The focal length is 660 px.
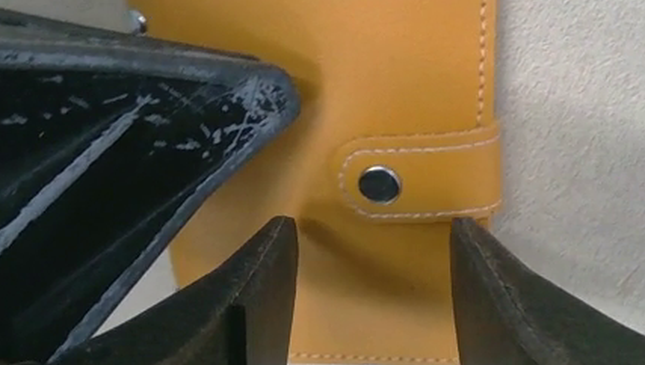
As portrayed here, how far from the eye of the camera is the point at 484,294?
102mm

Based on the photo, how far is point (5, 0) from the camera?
0.542ft

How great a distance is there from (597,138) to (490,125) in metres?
0.03

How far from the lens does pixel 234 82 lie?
0.420ft

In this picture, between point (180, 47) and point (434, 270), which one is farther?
point (434, 270)

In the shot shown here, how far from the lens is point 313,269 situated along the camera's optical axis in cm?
16.9

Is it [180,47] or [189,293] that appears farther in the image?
[180,47]

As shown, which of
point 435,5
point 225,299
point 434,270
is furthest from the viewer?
point 434,270

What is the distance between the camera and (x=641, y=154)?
5.95 inches

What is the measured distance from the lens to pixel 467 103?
14.7cm

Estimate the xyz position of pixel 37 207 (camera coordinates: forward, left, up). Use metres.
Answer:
(0.109, 0.046, -0.004)

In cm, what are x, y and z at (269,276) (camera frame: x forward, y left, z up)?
(11.4, 0.9, -1.6)

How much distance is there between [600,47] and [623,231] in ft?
0.16

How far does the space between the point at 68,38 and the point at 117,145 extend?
0.79 inches

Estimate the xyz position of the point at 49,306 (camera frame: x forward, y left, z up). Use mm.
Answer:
(118, 47, -21)

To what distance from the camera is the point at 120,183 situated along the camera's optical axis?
0.400ft

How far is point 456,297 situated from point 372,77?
53 millimetres

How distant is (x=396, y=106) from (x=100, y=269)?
0.233ft

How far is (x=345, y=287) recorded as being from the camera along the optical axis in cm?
17.0

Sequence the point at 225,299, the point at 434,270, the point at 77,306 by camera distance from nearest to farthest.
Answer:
the point at 225,299 < the point at 77,306 < the point at 434,270

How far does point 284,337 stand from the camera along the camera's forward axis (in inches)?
5.22

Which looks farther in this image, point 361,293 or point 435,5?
point 361,293

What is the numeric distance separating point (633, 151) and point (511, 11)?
0.04 metres
